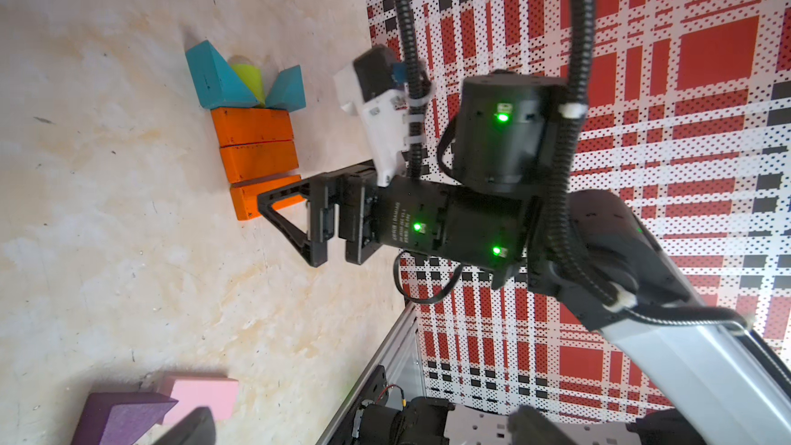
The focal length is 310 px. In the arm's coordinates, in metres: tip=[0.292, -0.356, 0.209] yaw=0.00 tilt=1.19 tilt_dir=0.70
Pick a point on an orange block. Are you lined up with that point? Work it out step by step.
Orange block: at (244, 126)
Going straight down, the gripper lands at: (82, 368)
Gap right in the image ~ 0.084 m
Gap up in the image ~ 0.184 m
Image right, in the arm's axes = (cos(yaw), sin(yaw)) = (cos(0.00), sin(0.00)) = (1.000, 0.000)
Image up, in the arm's axes = (-sin(yaw), cos(yaw)) = (0.000, 1.000)
Move = gap right * image right + gap up * image up = 0.084 * (1.000, 0.000) + 0.184 * (0.000, 1.000) = (0.084, 0.184) m
Target = tip + move = (0.292, -0.356) + (0.084, 0.184) = (0.376, -0.172) m
Distance to move = sqrt(0.084**2 + 0.184**2) = 0.202 m
Lined up (within 0.02 m)? 0.202 >= 0.02, so no
